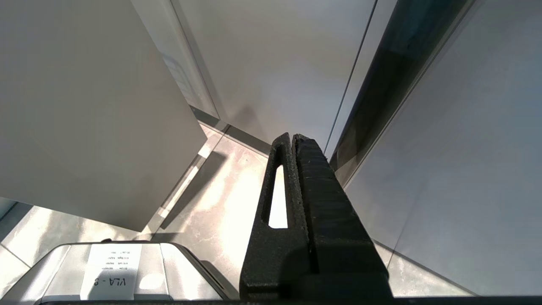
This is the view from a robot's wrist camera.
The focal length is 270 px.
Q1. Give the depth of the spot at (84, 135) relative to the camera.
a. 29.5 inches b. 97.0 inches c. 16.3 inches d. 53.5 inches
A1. c

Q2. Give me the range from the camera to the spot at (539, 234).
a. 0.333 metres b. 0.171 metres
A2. a

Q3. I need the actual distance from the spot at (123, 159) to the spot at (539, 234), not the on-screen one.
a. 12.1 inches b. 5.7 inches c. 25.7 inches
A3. c

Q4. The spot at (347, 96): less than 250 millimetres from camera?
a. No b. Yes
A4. a

